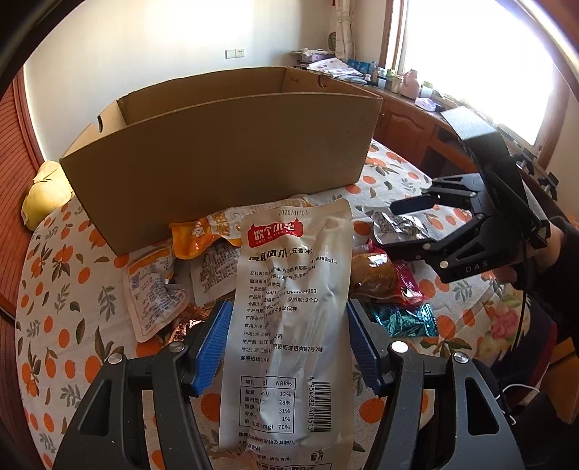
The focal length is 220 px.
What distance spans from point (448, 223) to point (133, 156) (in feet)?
1.098

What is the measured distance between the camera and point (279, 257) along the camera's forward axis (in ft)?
0.416

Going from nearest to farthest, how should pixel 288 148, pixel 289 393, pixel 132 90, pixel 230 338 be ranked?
pixel 289 393, pixel 230 338, pixel 288 148, pixel 132 90

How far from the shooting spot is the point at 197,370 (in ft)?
0.212

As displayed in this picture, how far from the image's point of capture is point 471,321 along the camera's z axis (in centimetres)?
15.2

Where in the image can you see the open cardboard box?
[224,159]

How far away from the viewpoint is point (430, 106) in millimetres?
911

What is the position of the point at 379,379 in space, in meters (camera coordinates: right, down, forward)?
(0.032, 0.047, 0.064)

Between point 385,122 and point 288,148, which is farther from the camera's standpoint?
point 385,122

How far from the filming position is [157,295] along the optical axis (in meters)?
0.140

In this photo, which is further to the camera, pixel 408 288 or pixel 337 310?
pixel 408 288

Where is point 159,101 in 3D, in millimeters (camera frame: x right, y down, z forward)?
(-179, -200, 221)

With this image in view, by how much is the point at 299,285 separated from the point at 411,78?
5.488 ft

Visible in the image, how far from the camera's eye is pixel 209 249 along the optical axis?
16.9cm

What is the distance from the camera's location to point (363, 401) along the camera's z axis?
11.9cm

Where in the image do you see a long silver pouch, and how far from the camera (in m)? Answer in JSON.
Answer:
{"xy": [293, 325], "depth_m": 0.098}

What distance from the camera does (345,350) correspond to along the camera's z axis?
9.6cm

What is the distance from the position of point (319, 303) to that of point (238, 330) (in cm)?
4.3

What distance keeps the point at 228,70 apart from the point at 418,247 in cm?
32.7
